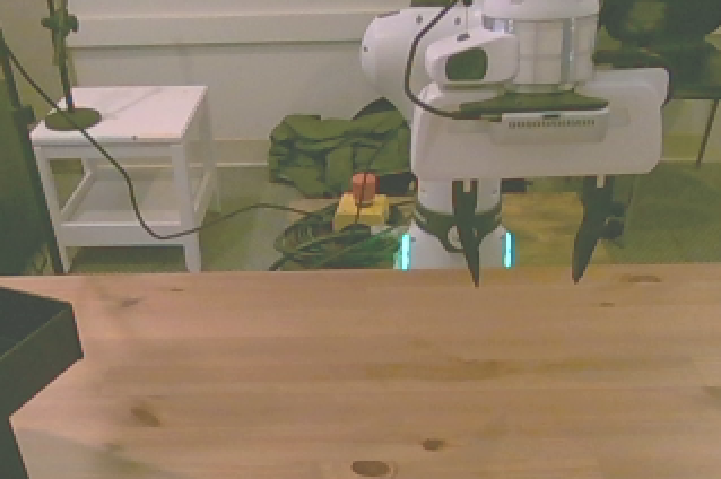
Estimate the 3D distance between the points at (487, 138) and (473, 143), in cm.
1.1
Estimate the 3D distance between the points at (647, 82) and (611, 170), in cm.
7.1
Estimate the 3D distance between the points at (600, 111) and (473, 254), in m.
0.15
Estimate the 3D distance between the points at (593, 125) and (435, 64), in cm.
13.5
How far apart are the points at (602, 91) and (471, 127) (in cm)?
10.1
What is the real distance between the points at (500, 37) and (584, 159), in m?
0.12
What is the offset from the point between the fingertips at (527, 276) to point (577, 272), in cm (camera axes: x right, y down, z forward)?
3.9, -0.3, -1.4
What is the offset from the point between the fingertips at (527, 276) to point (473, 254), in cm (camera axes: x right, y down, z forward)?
-5.0, -1.8, -2.0
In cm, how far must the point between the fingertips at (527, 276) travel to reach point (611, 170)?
11.5
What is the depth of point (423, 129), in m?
0.69
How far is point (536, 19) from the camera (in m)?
0.63
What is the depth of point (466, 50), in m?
0.66
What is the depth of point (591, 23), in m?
0.64
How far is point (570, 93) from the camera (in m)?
0.68
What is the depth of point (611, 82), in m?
0.67
